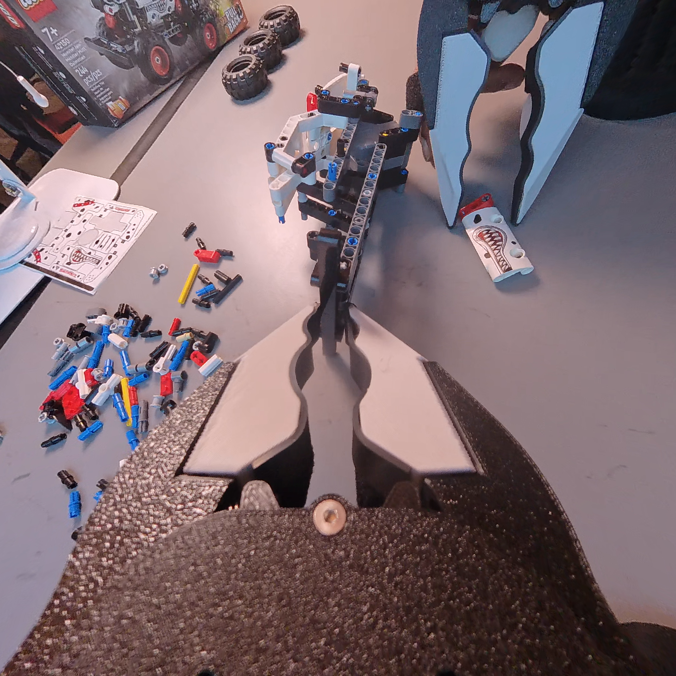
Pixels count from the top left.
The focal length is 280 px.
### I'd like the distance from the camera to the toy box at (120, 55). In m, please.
0.363 m

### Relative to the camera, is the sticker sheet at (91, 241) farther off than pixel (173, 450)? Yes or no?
yes

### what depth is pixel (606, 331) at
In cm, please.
16.4 cm

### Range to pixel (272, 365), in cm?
9.5 cm

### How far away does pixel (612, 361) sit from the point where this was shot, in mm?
157 mm

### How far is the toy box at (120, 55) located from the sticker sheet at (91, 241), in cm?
26.9 cm

